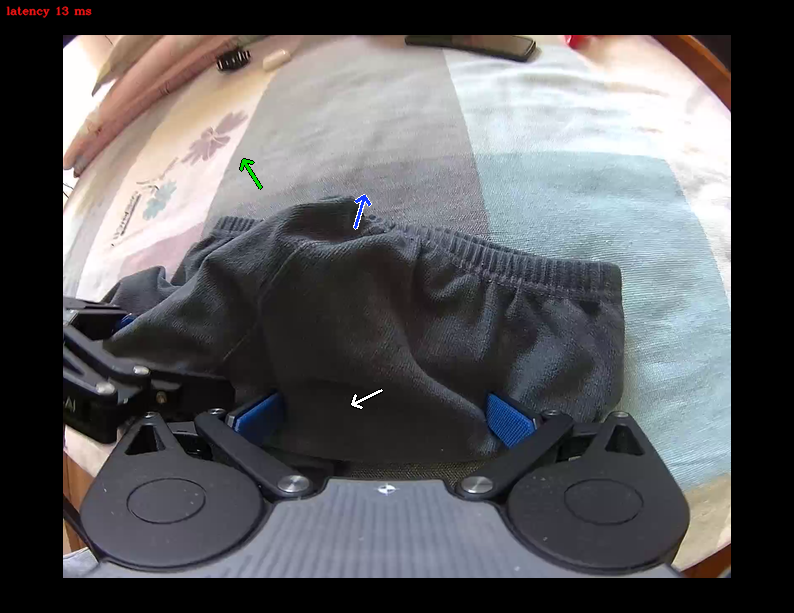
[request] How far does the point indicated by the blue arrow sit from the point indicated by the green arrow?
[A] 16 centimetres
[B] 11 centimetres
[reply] A
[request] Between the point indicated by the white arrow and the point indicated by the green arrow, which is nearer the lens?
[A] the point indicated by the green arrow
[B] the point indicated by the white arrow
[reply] B
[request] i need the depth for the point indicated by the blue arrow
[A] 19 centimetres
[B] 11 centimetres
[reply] A
